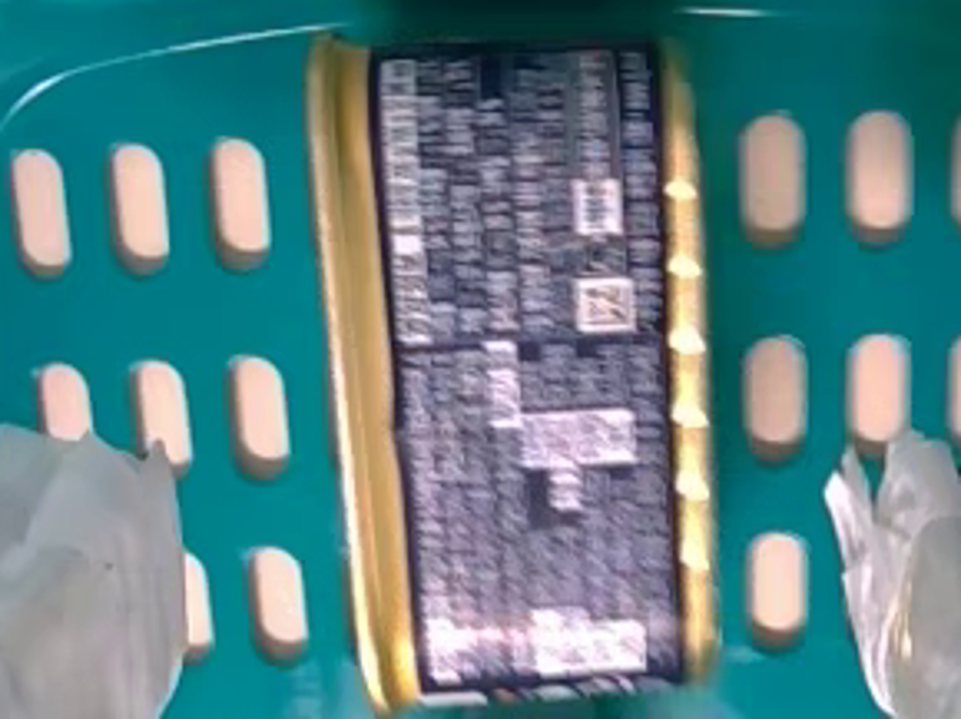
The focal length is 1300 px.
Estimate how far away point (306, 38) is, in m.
0.216
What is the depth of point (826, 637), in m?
0.237
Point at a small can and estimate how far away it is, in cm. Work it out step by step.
Pixel: (508, 207)
Opposite edges: (494, 44), (548, 694)
Span in the image = √((548 − 494)² + (694 − 44)²) = 652 px
Actual span ≈ 8.9 cm
Distance from the camera = focal length × actual span ÷ span in the image = 1300 × 8.9 ÷ 652 = 17.7 cm
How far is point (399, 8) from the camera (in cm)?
20.9
